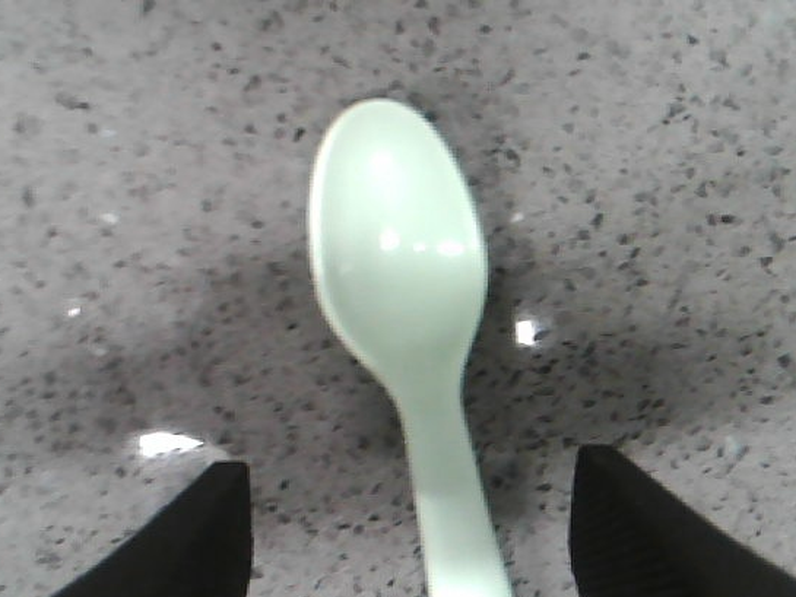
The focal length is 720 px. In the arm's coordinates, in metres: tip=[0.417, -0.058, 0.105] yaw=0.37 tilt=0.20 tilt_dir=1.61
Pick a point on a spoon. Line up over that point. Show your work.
Spoon: pixel (398, 251)
Going straight down, the gripper lands at: (399, 453)
Gap right in the image: about -0.001 m
Gap up in the image: about 0.040 m
Image right, in the arm's axes = (cos(yaw), sin(yaw)) = (cos(0.37), sin(0.37)) = (0.932, 0.362)
Image up, in the arm's axes = (-sin(yaw), cos(yaw)) = (-0.362, 0.932)
Move = gap right * image right + gap up * image up = -0.001 * (0.932, 0.362) + 0.040 * (-0.362, 0.932) = (-0.015, 0.037) m
Goal = tip + move = (0.417, -0.058) + (-0.015, 0.037) = (0.402, -0.021) m
Length of the move = sqrt((-0.015)^2 + 0.037^2) = 0.040 m
Lined up already (within 0.02 m)? 0.040 >= 0.02, so no
